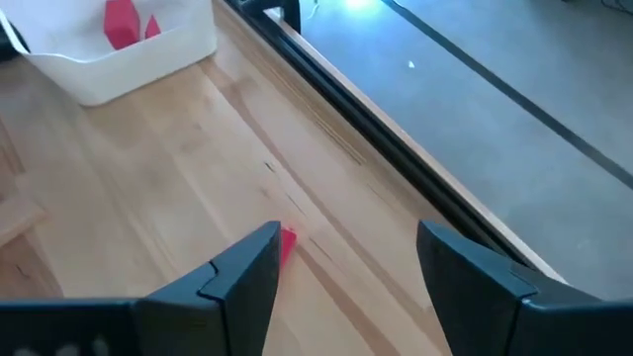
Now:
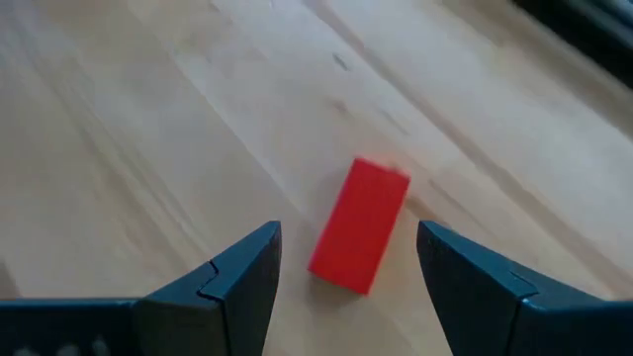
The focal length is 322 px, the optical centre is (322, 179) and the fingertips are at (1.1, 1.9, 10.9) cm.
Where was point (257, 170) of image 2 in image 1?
[215, 228]
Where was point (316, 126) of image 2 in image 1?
[250, 202]
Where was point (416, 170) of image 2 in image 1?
[302, 230]
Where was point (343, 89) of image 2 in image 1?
[269, 182]
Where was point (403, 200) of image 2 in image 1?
[294, 248]
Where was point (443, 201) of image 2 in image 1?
[316, 250]
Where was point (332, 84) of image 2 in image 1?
[262, 179]
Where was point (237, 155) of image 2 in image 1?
[205, 219]
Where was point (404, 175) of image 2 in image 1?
[292, 233]
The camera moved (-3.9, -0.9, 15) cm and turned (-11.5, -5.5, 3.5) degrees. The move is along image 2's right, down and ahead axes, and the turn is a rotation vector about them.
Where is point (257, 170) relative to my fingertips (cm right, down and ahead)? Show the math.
In image 1: (215, 228)
Lens distortion: small
Corrected for the turn = (215, 228) rotated by (11.5, 5.5, -3.5) degrees = (251, 168)
Disparity in x = 251 - 257 = -6 px, too small to triangulate
Estimated depth ≈ 18.0 cm
Right of the camera = (x - centre x) · depth / focal length = (257 - 322) · 18.0 / 322 = -3.6 cm
Down from the camera = (y - centre y) · depth / focal length = (170 - 179) · 18.0 / 322 = -0.5 cm
Offset = (right, down, depth) - fingertips = (-3.6, -0.5, 18.0) - (1.1, 1.9, 10.9) = (-4.7, -2.4, 7.1) cm
Between the fingers? no
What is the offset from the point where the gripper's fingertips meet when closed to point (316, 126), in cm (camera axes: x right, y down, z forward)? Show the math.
In image 1: (250, 202)
Lens distortion: small
Corrected for the turn = (250, 202) rotated by (11.5, 5.5, -3.5) degrees = (281, 141)
Disparity in x = 281 - 316 = -35 px
Pixels from centre = 281 - 322 = -41 px
Depth = (focal length · move right - pixels from centre · move ahead) / disparity = (322 · (-3.9) - (-41) · 15) / (-35) = (-1255.8 - (-615)) / (-35) = -640.8 / (-35) = 18.3 cm
Right of the camera = (x - centre x) · depth / focal length = (316 - 322) · 18.3 / 322 = -0.3 cm
Down from the camera = (y - centre y) · depth / focal length = (126 - 179) · 18.3 / 322 = -3.0 cm
Offset = (right, down, depth) - fingertips = (-0.3, -3.0, 18.3) - (1.1, 1.9, 10.9) = (-1.4, -4.9, 7.4) cm
Between the fingers? no
